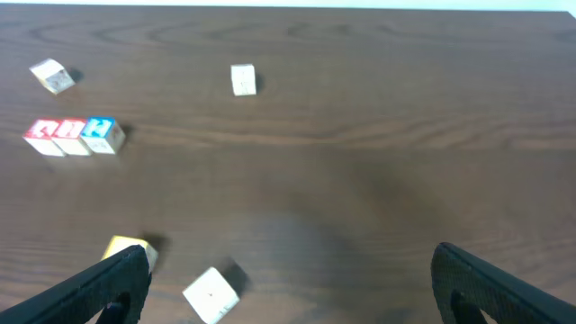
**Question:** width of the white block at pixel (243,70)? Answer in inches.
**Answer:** approx. 1.2 inches

